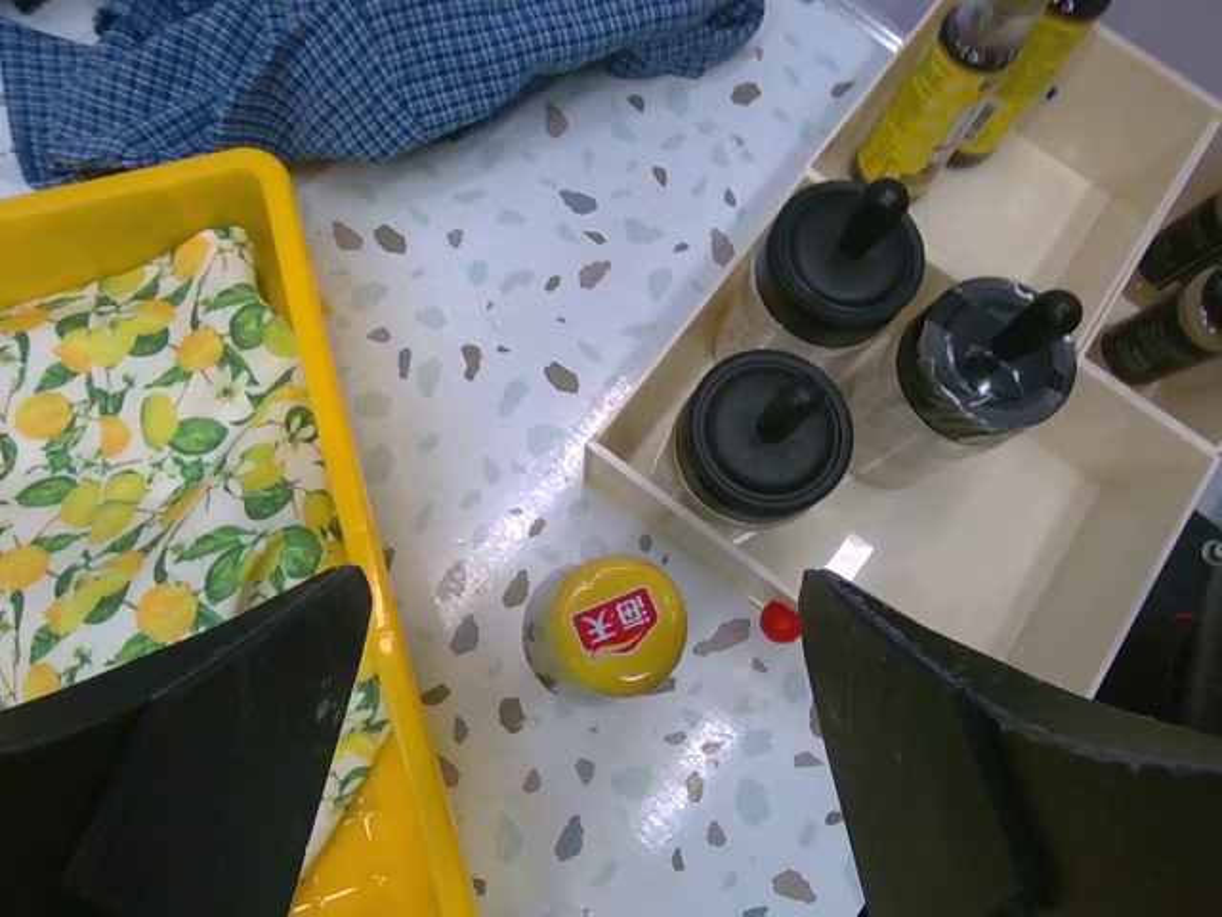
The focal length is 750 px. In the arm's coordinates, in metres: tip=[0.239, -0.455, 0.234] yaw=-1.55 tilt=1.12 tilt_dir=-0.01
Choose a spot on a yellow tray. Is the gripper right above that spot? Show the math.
Yellow tray: at (392, 860)
Where the gripper would land: (579, 600)
Offset right in the picture ≈ -0.077 m
Offset up in the picture ≈ -0.094 m
Picture right, in the arm's axes = (cos(yaw), sin(yaw)) = (cos(-1.55), sin(-1.55)) = (0.021, -1.000)
Picture up, in the arm's axes = (-sin(yaw), cos(yaw)) = (1.000, 0.021)
Move = offset right · picture right + offset up · picture up = -0.077 · (0.021, -1.000) + (-0.094) · (1.000, 0.021) = (-0.096, 0.075) m
Target = tip + move = (0.239, -0.455) + (-0.096, 0.075) = (0.143, -0.380) m
Length of the move = √((-0.096)² + 0.075²) = 0.122 m
Lined up (within 0.02 m)? 0.122 ≥ 0.02, so no
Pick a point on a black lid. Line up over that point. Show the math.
Black lid: at (760, 396)
Where the gripper would land: (579, 600)
Offset right in the picture ≈ 0.066 m
Offset up in the picture ≈ 0.081 m
Picture right, in the arm's axes = (cos(yaw), sin(yaw)) = (cos(-1.55), sin(-1.55)) = (0.021, -1.000)
Picture up, in the arm's axes = (-sin(yaw), cos(yaw)) = (1.000, 0.021)
Move = offset right · picture right + offset up · picture up = 0.066 · (0.021, -1.000) + 0.081 · (1.000, 0.021) = (0.082, -0.064) m
Target = tip + move = (0.239, -0.455) + (0.082, -0.064) = (0.321, -0.519) m
Length of the move = √(0.082² + (-0.064)²) = 0.104 m
Lined up to begin with (within 0.02 m)? 0.104 ≥ 0.02, so no
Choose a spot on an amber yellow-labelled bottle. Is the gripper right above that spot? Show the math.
Amber yellow-labelled bottle: at (951, 81)
Where the gripper would land: (579, 600)
Offset right in the picture ≈ 0.164 m
Offset up in the picture ≈ 0.238 m
Picture right, in the arm's axes = (cos(yaw), sin(yaw)) = (cos(-1.55), sin(-1.55)) = (0.021, -1.000)
Picture up, in the arm's axes = (-sin(yaw), cos(yaw)) = (1.000, 0.021)
Move = offset right · picture right + offset up · picture up = 0.164 · (0.021, -1.000) + 0.238 · (1.000, 0.021) = (0.241, -0.159) m
Target = tip + move = (0.239, -0.455) + (0.241, -0.159) = (0.480, -0.614) m
Length of the move = √(0.241² + (-0.159)²) = 0.289 m
Lined up (within 0.02 m)? 0.289 ≥ 0.02, so no
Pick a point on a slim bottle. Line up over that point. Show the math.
Slim bottle: at (1173, 335)
Where the gripper would land: (579, 600)
Offset right in the picture ≈ 0.279 m
Offset up in the picture ≈ 0.135 m
Picture right, in the arm's axes = (cos(yaw), sin(yaw)) = (cos(-1.55), sin(-1.55)) = (0.021, -1.000)
Picture up, in the arm's axes = (-sin(yaw), cos(yaw)) = (1.000, 0.021)
Move = offset right · picture right + offset up · picture up = 0.279 · (0.021, -1.000) + 0.135 · (1.000, 0.021) = (0.141, -0.276) m
Target = tip + move = (0.239, -0.455) + (0.141, -0.276) = (0.380, -0.731) m
Length of the move = √(0.141² + (-0.276)²) = 0.310 m
Lined up to begin with (within 0.02 m)? 0.310 ≥ 0.02, so no
